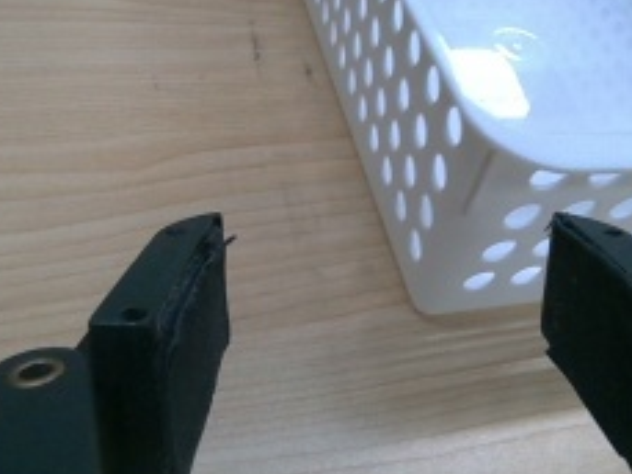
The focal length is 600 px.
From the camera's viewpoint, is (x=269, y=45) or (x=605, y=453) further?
(x=269, y=45)

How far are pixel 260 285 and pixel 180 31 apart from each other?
0.135 m

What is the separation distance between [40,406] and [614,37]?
31.9 cm

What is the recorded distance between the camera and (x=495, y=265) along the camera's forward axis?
0.161 meters

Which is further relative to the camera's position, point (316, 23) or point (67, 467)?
point (316, 23)

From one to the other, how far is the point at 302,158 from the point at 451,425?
0.108 metres

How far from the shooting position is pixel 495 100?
0.255 metres

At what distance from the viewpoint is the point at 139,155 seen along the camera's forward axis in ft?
0.703

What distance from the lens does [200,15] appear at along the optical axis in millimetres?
270

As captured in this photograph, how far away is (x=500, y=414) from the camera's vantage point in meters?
0.169

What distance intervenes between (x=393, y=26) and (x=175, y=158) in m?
0.094

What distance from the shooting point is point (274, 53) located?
0.259 meters

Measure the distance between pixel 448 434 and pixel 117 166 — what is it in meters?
0.140

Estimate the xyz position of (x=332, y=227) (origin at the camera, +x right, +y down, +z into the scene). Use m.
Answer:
(0.006, -0.003, 0.204)

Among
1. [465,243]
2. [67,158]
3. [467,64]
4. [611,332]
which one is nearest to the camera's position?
[611,332]

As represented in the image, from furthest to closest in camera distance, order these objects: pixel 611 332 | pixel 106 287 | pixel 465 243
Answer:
pixel 106 287 > pixel 465 243 > pixel 611 332

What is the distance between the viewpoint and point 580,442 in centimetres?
16.7

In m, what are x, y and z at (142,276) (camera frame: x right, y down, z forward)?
(-0.023, 0.005, 0.081)

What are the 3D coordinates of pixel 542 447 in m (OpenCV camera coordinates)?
(0.062, 0.058, 0.165)

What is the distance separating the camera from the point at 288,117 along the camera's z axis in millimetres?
235

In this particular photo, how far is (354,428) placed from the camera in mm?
163

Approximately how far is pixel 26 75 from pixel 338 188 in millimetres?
131

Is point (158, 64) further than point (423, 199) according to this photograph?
Yes
